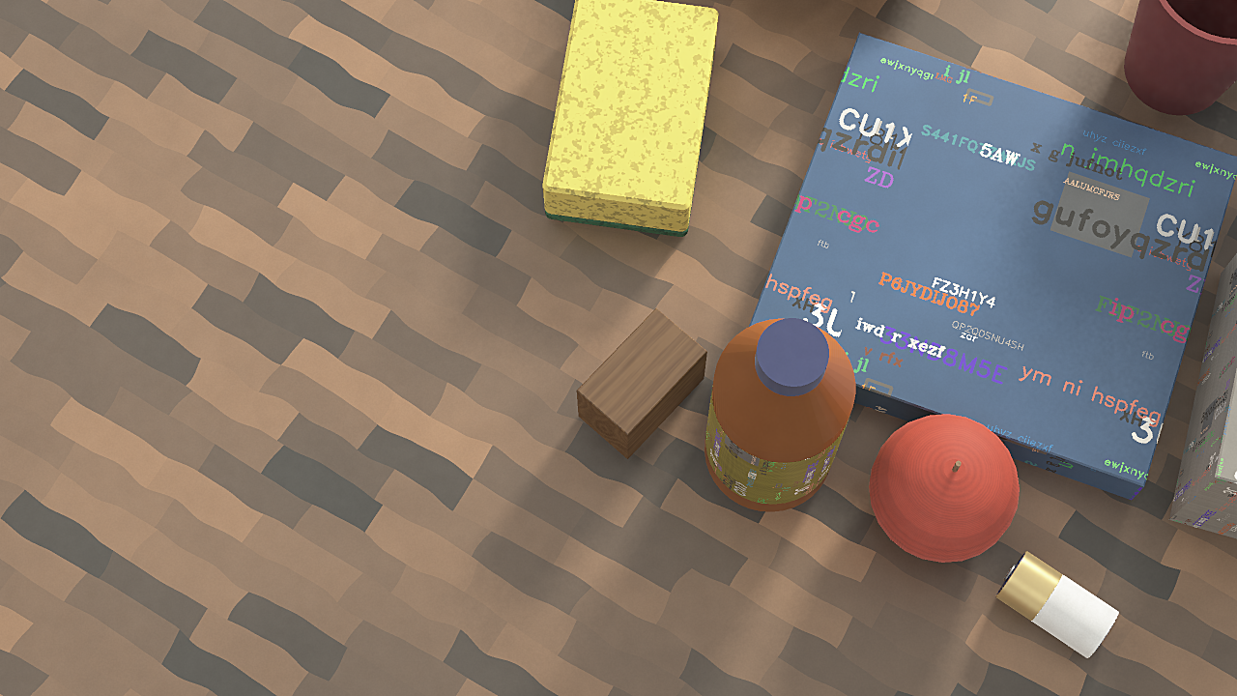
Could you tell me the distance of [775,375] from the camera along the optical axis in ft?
2.624

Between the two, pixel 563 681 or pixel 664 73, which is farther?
pixel 664 73

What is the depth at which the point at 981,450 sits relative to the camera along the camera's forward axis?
87.6 cm

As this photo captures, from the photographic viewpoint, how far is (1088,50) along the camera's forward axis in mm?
1009

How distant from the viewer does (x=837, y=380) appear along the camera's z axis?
2.720ft

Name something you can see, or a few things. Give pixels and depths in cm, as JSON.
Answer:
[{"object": "battery", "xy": [1057, 604], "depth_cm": 88.8}, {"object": "sponge", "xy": [630, 115], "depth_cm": 95.6}]

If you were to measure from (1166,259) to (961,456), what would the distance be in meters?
0.161

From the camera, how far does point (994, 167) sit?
3.147 feet

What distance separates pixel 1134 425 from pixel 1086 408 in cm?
2.3

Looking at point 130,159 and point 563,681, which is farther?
point 130,159

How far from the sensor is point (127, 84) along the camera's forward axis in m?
1.004

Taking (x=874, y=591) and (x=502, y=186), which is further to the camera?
(x=502, y=186)

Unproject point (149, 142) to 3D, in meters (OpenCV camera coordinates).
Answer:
(-0.239, -0.105, 0.993)

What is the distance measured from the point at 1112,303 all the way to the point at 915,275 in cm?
9.5

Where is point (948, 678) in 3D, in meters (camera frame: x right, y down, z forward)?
(0.153, 0.153, 0.902)

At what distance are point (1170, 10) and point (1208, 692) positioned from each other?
1.040ft

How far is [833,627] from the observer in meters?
0.910

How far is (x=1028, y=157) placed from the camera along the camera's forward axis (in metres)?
0.961
